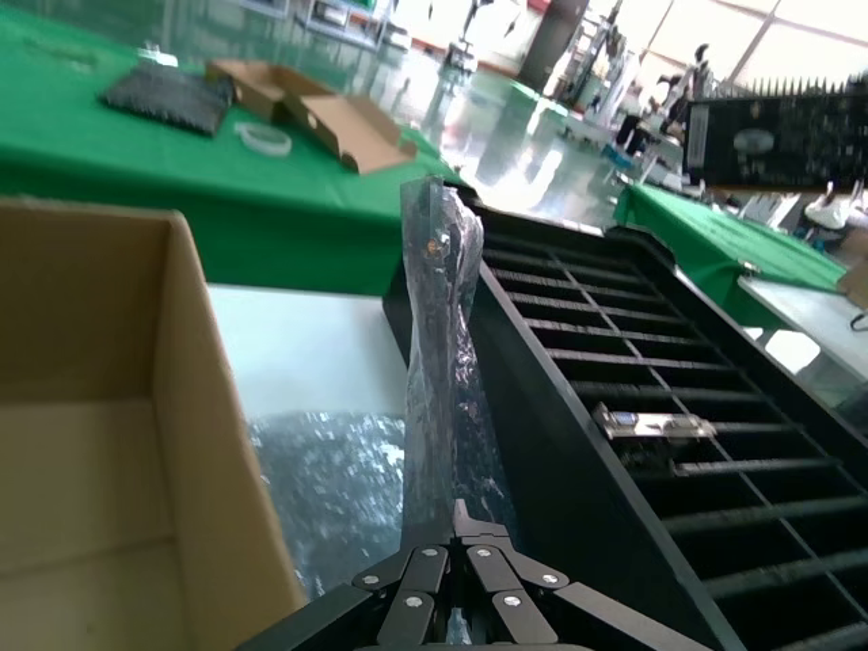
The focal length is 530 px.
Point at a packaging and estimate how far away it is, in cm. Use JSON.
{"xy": [347, 122], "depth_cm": 110.8}
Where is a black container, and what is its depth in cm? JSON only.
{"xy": [737, 548], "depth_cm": 36.2}
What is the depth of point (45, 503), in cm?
31.7
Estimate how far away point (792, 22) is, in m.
5.735
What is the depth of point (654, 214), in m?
1.778
